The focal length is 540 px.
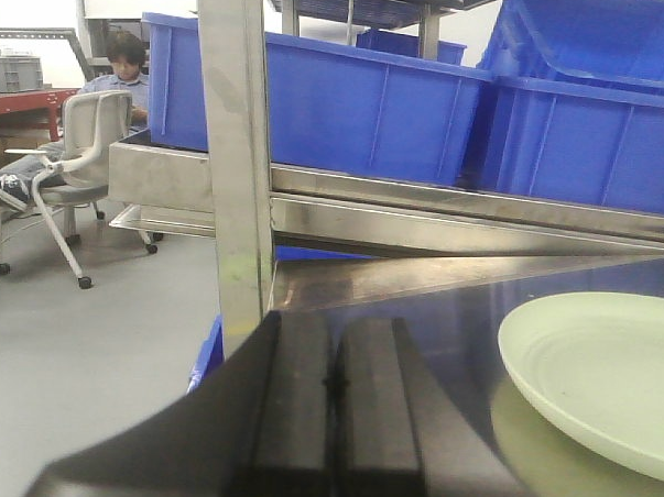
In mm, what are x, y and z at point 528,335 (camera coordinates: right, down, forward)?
(144, 64, 408)

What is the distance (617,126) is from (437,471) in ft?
2.349

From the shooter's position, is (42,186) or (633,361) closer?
(633,361)

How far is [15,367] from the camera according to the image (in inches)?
71.56

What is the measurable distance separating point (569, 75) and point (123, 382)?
1.552m

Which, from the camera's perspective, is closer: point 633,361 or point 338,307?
point 633,361

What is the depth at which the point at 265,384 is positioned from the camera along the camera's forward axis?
87 millimetres

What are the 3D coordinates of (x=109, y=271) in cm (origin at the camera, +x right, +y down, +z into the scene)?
(-106.6, 10.8, 261.7)

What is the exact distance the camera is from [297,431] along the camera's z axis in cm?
7.8

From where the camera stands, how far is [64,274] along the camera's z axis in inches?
101.54

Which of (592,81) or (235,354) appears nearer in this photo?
(235,354)

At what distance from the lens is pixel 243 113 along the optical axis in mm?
563

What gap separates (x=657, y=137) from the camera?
2.236 ft

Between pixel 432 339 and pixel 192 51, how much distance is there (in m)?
0.479

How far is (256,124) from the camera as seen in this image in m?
0.569

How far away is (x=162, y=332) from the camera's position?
2028 mm

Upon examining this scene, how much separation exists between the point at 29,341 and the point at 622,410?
6.850ft
